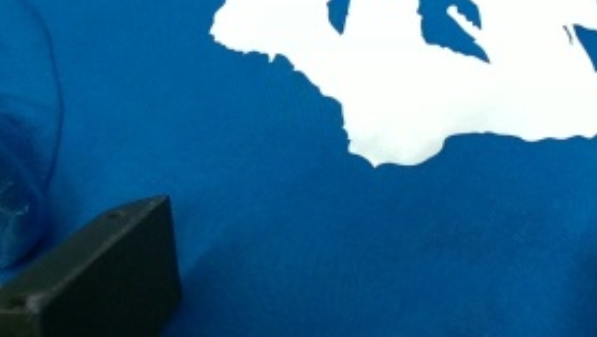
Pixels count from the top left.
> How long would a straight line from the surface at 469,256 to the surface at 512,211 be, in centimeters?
About 1.8 centimeters
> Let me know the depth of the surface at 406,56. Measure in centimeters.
About 12.1 centimeters
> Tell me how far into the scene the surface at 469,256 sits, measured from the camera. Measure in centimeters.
About 8.4 centimeters
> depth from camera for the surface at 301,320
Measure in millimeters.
About 84 millimeters
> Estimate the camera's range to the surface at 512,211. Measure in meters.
About 0.094 meters
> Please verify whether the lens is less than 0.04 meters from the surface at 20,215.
No
